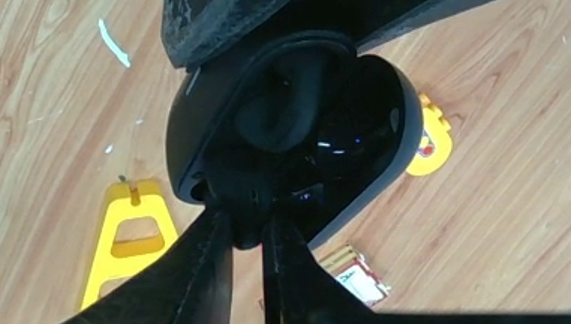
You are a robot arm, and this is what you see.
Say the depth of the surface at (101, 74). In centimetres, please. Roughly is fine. ~37 centimetres
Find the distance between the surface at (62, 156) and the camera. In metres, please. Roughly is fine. ~0.39 metres
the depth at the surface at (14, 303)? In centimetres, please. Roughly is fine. ~45 centimetres
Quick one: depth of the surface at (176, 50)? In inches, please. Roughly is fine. ~5 inches
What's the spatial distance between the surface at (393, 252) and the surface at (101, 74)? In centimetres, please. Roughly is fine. ~30 centimetres
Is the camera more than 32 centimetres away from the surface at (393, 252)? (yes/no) Yes
